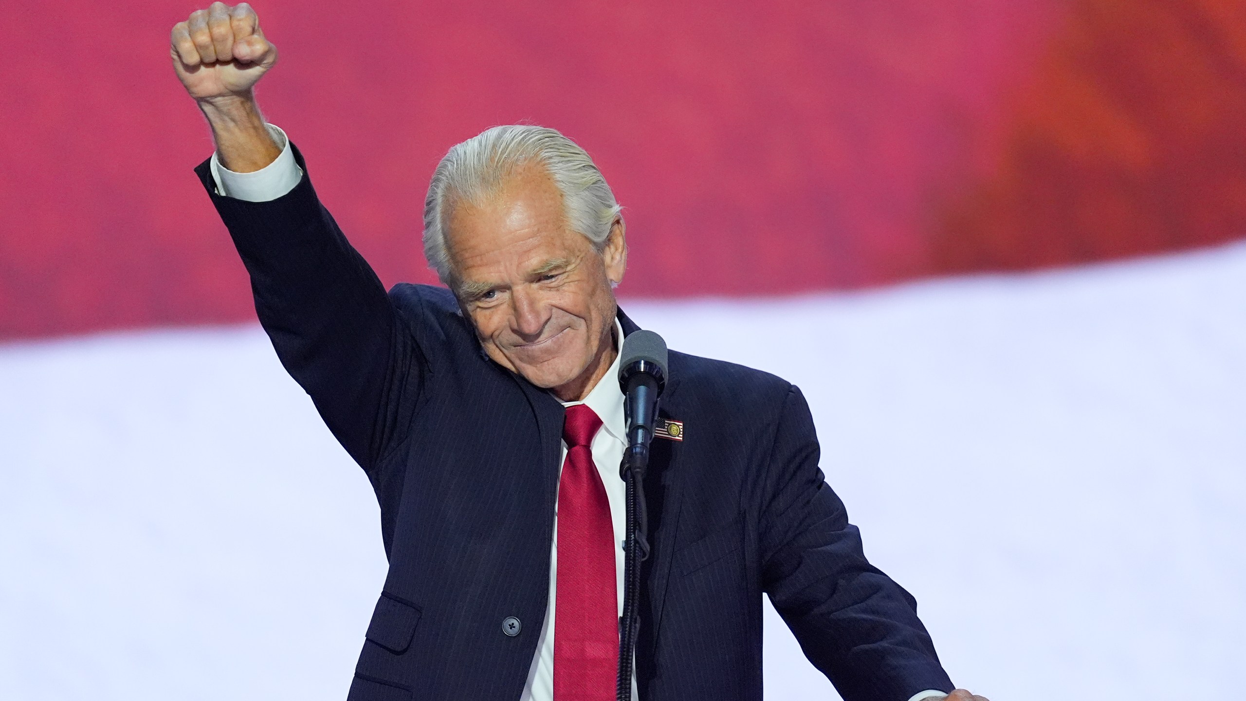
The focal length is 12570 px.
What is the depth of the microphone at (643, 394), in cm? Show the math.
Opposite edges: (643, 330), (643, 474)
Real span across the line of sight: about 14.3 cm
Apparent span = 474 - 330 = 144 px
Depth = focal length * real span / apparent span = 12570 * 14.3 / 144 = 1248.3 cm
